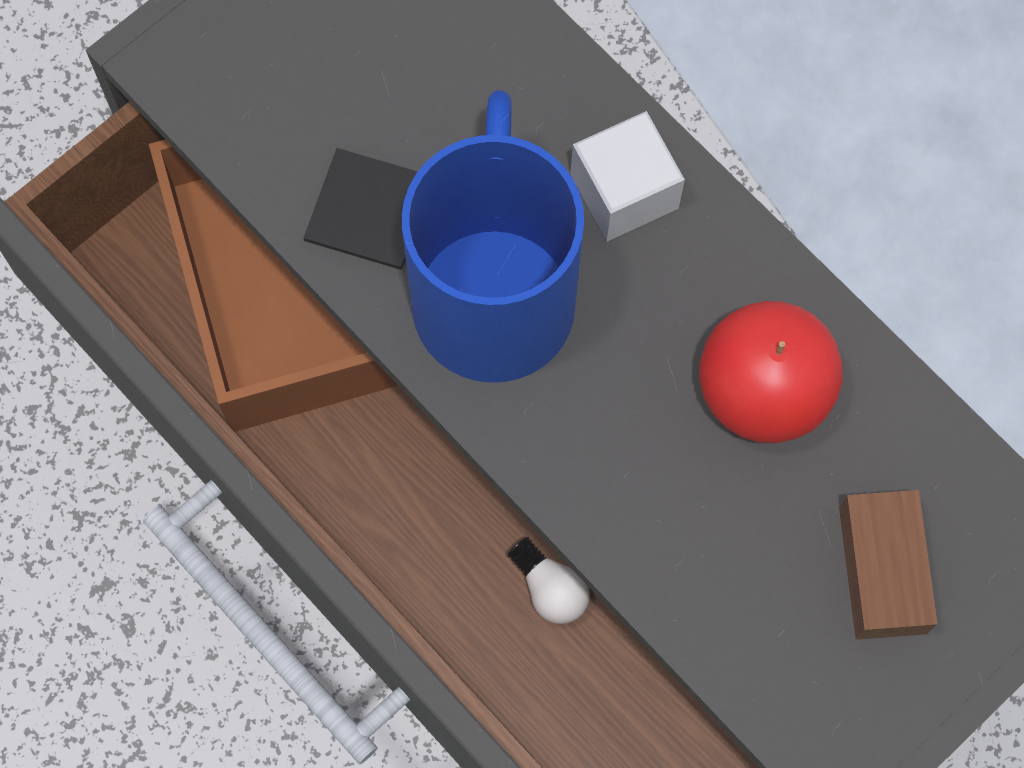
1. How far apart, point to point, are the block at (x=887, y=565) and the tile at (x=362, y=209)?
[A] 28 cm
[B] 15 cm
A
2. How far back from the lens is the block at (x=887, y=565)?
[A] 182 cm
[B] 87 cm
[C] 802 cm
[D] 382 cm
B
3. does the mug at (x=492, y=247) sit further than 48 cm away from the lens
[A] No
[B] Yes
B
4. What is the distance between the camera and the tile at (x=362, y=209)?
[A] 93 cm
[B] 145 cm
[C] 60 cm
A
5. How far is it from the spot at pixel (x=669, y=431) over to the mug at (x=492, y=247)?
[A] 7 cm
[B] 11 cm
B
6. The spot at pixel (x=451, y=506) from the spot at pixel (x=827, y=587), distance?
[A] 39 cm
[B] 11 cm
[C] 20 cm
C
